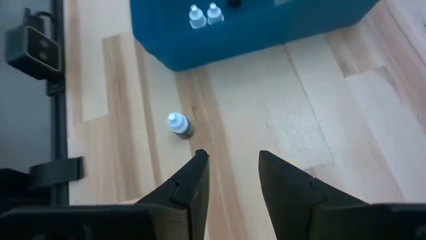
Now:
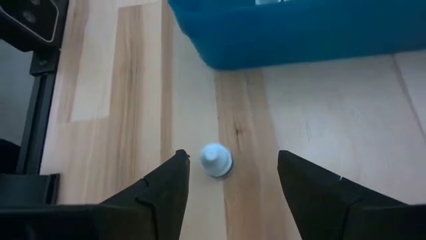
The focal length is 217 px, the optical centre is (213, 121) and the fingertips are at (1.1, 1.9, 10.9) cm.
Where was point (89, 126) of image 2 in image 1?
[96, 123]
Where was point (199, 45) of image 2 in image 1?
[161, 59]
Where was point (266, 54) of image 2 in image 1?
[204, 56]
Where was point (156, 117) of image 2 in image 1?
[140, 110]
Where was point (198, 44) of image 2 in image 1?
[160, 58]
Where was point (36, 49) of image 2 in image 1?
[49, 77]
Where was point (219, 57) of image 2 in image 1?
[176, 63]
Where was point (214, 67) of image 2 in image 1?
[174, 70]
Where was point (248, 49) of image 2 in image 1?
[191, 55]
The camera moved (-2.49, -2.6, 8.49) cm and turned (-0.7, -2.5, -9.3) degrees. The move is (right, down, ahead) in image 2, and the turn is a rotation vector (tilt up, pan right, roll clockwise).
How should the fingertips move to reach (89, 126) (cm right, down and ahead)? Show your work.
Match in image 1: (96, 123)
Lens distortion: small
Corrected for the turn = (96, 123) rotated by (0.7, 2.5, 9.3) degrees = (109, 103)
Disparity in y = 103 − 126 = -23 px
Pixels from centre = 103 − 121 = -18 px
Depth = (focal length × move down − pixels from centre × move ahead) ÷ disparity = (217 × (-2.6) − (-18) × 8.49) ÷ (-23) = (-564.2 − (-152.82)) ÷ (-23) = -411.38 ÷ (-23) = 17.9 cm
Right of the camera = (x − centre x) × depth ÷ focal length = (89 − 213) × 17.9 ÷ 217 = -10.2 cm
Down from the camera = (y − centre y) × depth ÷ focal length = (126 − 121) × 17.9 ÷ 217 = 0.4 cm
Offset = (right, down, depth) − fingertips = (-10.2, 0.4, 17.9) − (1.1, 1.9, 10.9) = (-11.3, -1.5, 7.0) cm
Would the fingertips close on that exact spot? no
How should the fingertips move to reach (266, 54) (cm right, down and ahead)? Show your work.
Match in image 1: (204, 56)
Lens distortion: small
Corrected for the turn = (204, 56) rotated by (0.7, 2.5, 9.3) degrees = (224, 53)
Disparity in x = 224 − 266 = -42 px
Pixels from centre = 224 − 213 = 11 px
Depth = (focal length × move right − pixels from centre × move ahead) ÷ disparity = (217 × (-2.49) − 11 × 8.49) ÷ (-42) = (-540.33 − 93.39) ÷ (-42) = -633.72 ÷ (-42) = 15.1 cm
Right of the camera = (x − centre x) × depth ÷ focal length = (266 − 213) × 15.1 ÷ 217 = 3.7 cm
Down from the camera = (y − centre y) × depth ÷ focal length = (54 − 121) × 15.1 ÷ 217 = -4.7 cm
Offset = (right, down, depth) − fingertips = (3.7, -4.7, 15.1) − (1.1, 1.9, 10.9) = (2.6, -6.6, 4.2) cm
Would the fingertips close on that exact spot? no
